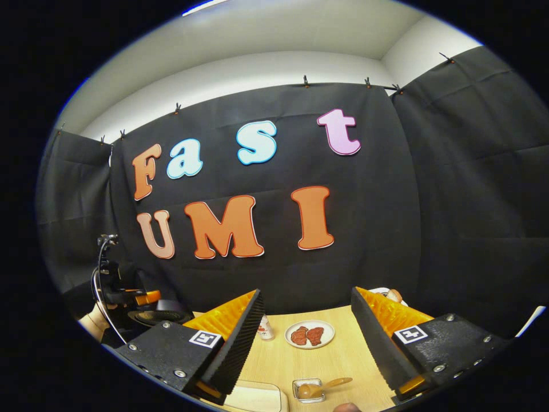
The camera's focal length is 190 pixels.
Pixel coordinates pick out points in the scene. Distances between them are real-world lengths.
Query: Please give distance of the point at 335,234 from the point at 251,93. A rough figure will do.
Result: 85 cm
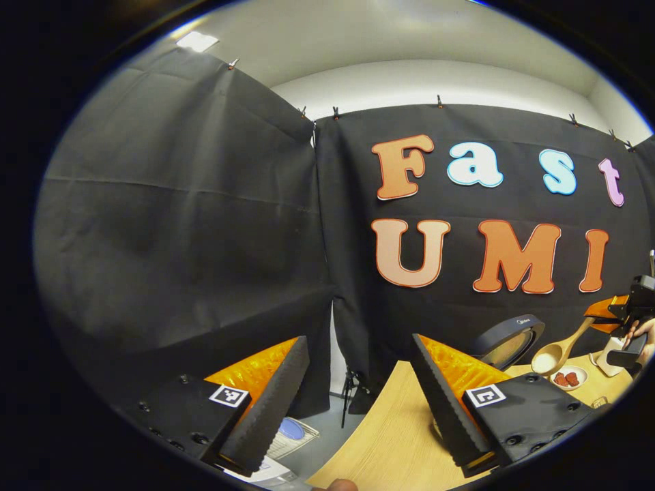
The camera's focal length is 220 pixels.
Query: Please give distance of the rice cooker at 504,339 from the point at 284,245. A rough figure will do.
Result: 68 cm
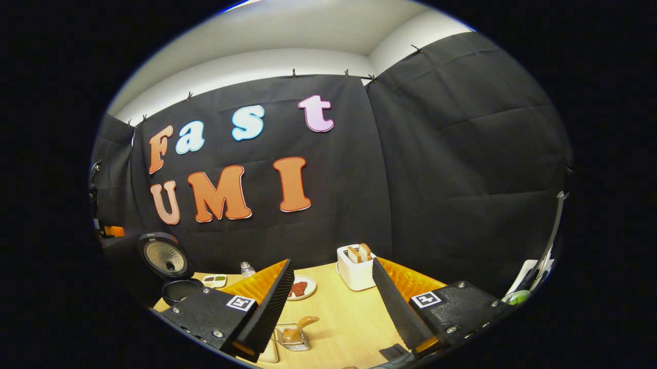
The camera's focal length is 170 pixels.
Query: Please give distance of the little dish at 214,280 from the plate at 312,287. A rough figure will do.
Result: 55 cm
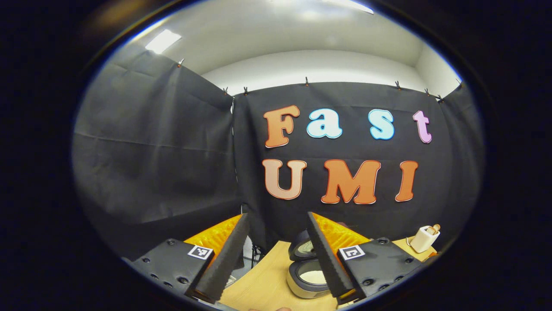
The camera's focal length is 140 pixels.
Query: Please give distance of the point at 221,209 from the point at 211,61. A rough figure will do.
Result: 205 cm
